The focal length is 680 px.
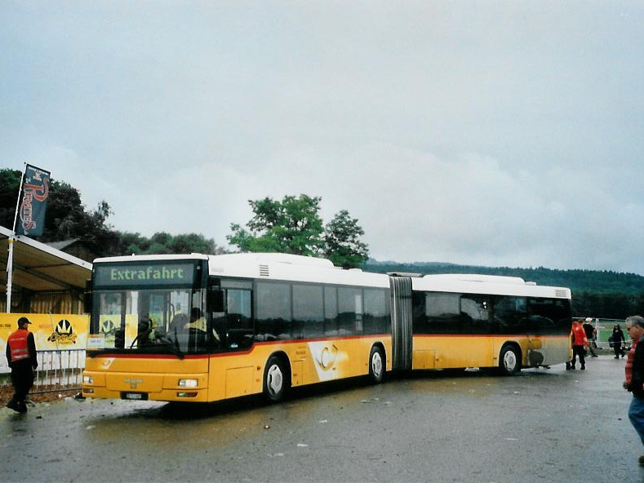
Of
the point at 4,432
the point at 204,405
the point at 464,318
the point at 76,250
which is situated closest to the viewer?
the point at 4,432

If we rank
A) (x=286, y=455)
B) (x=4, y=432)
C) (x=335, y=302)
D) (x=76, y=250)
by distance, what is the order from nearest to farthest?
(x=286, y=455), (x=4, y=432), (x=335, y=302), (x=76, y=250)

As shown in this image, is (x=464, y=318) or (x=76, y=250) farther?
(x=76, y=250)

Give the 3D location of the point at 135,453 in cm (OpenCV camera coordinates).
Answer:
(-240, 273, 877)

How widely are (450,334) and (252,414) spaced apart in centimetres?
950

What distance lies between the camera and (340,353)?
1625cm

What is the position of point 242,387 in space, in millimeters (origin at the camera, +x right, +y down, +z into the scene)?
(-1468, 2702, 12617)

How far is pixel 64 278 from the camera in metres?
26.7

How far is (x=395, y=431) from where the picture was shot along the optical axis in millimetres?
10514

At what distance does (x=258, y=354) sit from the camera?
13.2m

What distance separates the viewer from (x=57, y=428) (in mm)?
10782

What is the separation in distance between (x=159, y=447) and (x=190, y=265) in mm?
3627

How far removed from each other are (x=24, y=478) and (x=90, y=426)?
362cm

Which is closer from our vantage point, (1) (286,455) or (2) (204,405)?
(1) (286,455)

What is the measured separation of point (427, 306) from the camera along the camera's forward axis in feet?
66.1

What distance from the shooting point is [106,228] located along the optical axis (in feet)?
253

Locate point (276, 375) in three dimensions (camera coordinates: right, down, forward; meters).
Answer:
(-0.93, 2.74, 13.87)

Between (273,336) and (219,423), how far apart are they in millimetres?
2687

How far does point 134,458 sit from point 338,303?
27.9 feet

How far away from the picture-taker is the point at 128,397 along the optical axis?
459 inches

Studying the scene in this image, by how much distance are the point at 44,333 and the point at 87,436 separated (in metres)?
10.1

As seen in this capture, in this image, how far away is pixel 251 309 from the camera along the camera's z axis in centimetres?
1315

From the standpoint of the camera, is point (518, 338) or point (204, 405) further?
point (518, 338)
